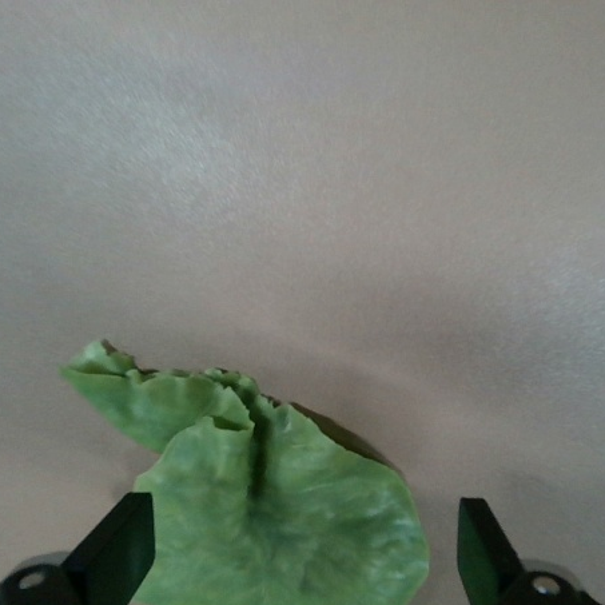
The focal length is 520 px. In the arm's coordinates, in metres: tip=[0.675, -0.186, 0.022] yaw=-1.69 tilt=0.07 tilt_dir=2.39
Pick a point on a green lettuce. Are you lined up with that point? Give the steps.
Green lettuce: pixel (291, 540)
Going straight down, the gripper lands at: (311, 497)
Error right in the image ≈ -0.008 m
Error up in the image ≈ -0.019 m
Image right, in the arm's axes = (cos(yaw), sin(yaw)) = (cos(-1.69), sin(-1.69)) = (-0.119, -0.993)
Image up, in the arm's axes = (-sin(yaw), cos(yaw)) = (0.993, -0.119)
Move = error right × image right + error up × image up = -0.008 × (-0.119, -0.993) + (-0.019) × (0.993, -0.119) = (-0.018, 0.010) m
New position = tip + move = (0.675, -0.186) + (-0.018, 0.010) = (0.657, -0.176) m
Length of the move = √((-0.018)² + 0.010²) = 0.021 m
Lined up (within 0.02 m)? 0.021 ≥ 0.02, so no
